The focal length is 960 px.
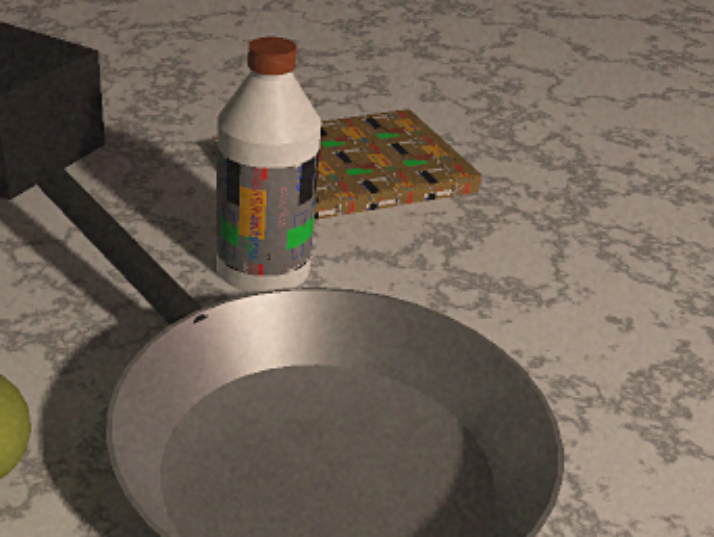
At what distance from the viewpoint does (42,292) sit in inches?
25.73

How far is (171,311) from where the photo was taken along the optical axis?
0.580m

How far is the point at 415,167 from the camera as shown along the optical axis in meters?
0.815

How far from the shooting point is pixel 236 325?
591 millimetres

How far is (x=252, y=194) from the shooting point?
24.91 inches

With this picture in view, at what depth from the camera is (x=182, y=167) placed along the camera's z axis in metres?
0.818

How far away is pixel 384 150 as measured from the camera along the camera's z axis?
0.836 meters

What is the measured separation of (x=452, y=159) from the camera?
83.2 centimetres

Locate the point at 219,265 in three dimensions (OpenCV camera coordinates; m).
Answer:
(-0.098, -0.002, 0.685)

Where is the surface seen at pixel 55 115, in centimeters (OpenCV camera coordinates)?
(-24.3, -12.4, 76.8)

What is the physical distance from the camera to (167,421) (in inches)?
21.49
